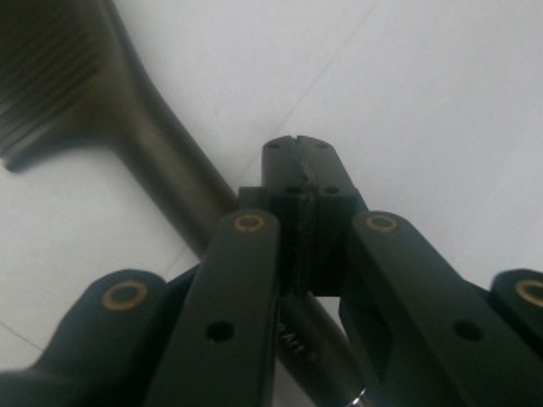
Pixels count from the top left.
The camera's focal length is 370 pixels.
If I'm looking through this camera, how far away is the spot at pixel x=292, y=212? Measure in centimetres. 8.4cm
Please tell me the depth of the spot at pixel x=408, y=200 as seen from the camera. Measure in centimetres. 12.2cm
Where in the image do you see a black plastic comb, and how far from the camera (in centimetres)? x=89, y=109, 9.2cm
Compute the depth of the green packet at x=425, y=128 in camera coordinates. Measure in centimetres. not in view
